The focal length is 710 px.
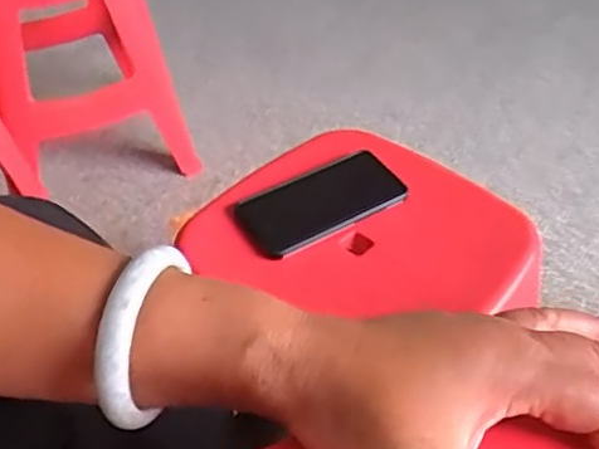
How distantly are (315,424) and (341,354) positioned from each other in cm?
2.7

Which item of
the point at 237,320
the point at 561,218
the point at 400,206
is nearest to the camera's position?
the point at 237,320

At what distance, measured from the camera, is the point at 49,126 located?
132.1cm

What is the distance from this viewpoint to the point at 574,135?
1469mm

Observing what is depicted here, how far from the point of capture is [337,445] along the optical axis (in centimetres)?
24.9

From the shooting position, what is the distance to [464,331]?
277 millimetres

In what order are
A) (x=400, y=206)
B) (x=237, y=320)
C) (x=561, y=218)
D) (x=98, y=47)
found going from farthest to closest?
(x=98, y=47), (x=561, y=218), (x=400, y=206), (x=237, y=320)

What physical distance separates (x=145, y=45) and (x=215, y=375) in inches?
43.85

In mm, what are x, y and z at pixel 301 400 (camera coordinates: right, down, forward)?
(1, 63, 257)

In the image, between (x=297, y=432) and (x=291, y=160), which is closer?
(x=297, y=432)

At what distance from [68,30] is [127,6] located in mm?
331

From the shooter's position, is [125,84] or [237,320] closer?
[237,320]

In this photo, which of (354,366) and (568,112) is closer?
(354,366)

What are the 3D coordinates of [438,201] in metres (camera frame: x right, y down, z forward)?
(0.135, -0.022, 0.682)

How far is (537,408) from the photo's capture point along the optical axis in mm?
263

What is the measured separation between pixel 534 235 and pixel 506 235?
2.5cm

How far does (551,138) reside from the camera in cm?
149.1

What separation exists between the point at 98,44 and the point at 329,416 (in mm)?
1616

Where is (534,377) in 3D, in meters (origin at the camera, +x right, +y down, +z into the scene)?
(0.088, 0.058, 0.265)

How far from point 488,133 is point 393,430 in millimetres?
1421

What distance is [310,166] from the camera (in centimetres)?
71.9

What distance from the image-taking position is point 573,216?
1.280 m

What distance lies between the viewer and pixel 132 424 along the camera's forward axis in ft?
0.950
